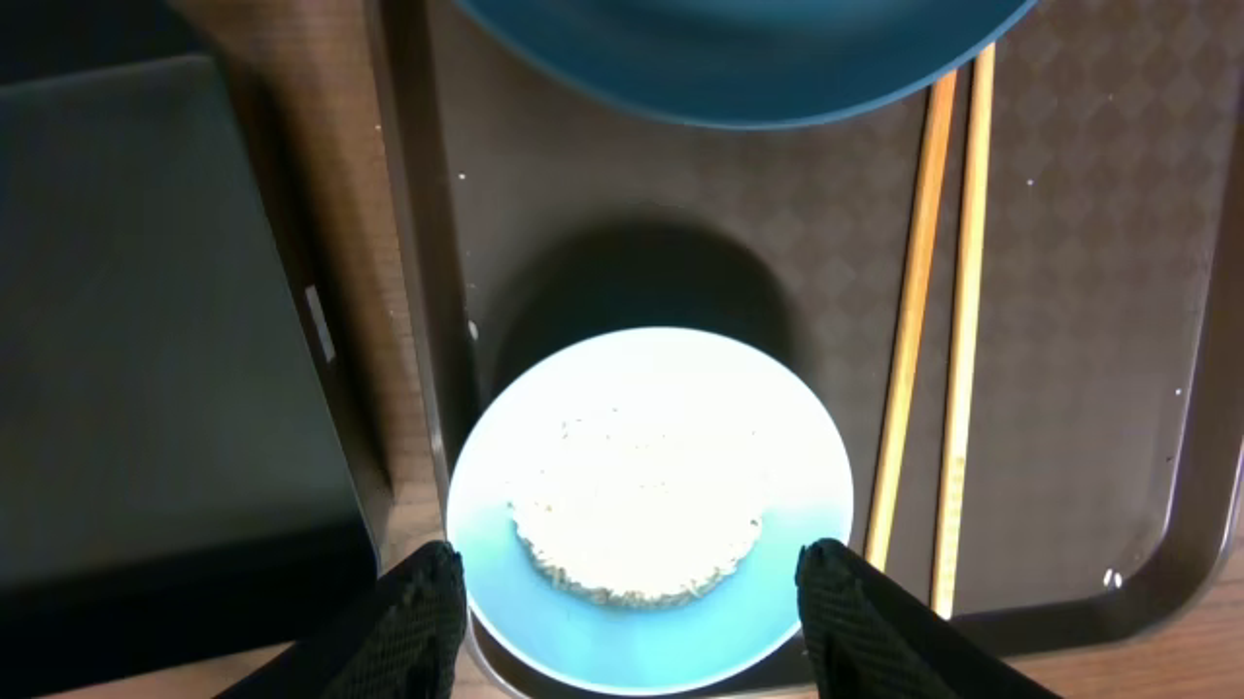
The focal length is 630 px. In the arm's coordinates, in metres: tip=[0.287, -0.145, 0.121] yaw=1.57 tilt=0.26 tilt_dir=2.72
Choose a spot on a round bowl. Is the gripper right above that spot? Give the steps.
Round bowl: at (646, 379)
Where the gripper would land: (587, 379)
Error right in the picture: about 0.020 m
Error up in the picture: about -0.001 m
Picture right, in the arm's axes = (cos(yaw), sin(yaw)) = (cos(1.57), sin(1.57)) = (0.001, 1.000)
Picture up, in the arm's axes = (-sin(yaw), cos(yaw)) = (-1.000, 0.001)
Move = error right * picture right + error up * picture up = 0.020 * (0.001, 1.000) + (-0.001) * (-1.000, 0.001) = (0.001, 0.020) m
Target = tip + move = (0.287, -0.145) + (0.001, 0.020) = (0.288, -0.125) m
Length of the move = sqrt(0.001^2 + 0.020^2) = 0.02002 m
Lined up (within 0.02 m)? 0.02002 >= 0.02, so no
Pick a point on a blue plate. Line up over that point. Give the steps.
Blue plate: at (735, 65)
Where the gripper would land: (587, 379)
Error right in the picture: about 0.044 m
Error up in the picture: about 0.096 m
Picture right, in the arm's axes = (cos(yaw), sin(yaw)) = (cos(1.57), sin(1.57)) = (0.001, 1.000)
Picture up, in the arm's axes = (-sin(yaw), cos(yaw)) = (-1.000, 0.001)
Move = error right * picture right + error up * picture up = 0.044 * (0.001, 1.000) + 0.096 * (-1.000, 0.001) = (-0.096, 0.044) m
Target = tip + move = (0.287, -0.145) + (-0.096, 0.044) = (0.191, -0.101) m
Length of the move = sqrt((-0.096)^2 + 0.044^2) = 0.106 m
Lined up before the move (within 0.02 m)? 0.106 >= 0.02, so no
